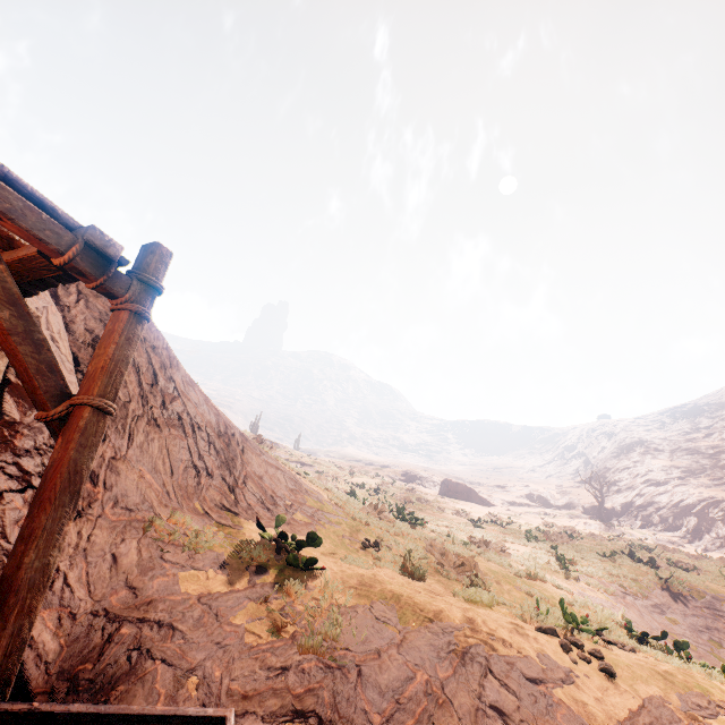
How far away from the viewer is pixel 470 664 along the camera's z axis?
11.8ft

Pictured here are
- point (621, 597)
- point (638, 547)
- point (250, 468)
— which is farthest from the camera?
point (638, 547)

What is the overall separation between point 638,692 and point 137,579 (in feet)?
17.9

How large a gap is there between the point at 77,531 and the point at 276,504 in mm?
3880

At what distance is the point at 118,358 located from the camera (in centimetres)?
311

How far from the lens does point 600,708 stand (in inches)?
133

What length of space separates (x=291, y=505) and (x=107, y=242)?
255 inches

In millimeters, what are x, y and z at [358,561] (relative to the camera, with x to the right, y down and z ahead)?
(-66, 3297, 6012)

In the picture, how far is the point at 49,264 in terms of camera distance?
3301mm

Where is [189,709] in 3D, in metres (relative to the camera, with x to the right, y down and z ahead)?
(-1.16, 2.33, 2.43)

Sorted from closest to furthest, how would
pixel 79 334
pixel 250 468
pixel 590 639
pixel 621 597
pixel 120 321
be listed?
pixel 120 321
pixel 590 639
pixel 79 334
pixel 250 468
pixel 621 597

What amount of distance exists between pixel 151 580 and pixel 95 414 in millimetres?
2419

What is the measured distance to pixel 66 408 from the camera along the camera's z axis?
290cm

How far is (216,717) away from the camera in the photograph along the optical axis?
245 cm

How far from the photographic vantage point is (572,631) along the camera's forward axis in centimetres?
477

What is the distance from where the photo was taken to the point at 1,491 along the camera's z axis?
3586mm

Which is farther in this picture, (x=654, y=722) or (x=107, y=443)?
(x=107, y=443)

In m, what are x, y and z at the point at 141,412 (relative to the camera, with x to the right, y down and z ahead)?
(-3.75, 0.85, 6.13)

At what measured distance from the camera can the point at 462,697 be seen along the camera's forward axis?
10.7 ft

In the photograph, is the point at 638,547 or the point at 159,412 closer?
the point at 159,412

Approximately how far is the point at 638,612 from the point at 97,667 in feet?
48.1

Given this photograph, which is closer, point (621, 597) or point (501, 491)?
point (621, 597)

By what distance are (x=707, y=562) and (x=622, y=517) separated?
22242 mm
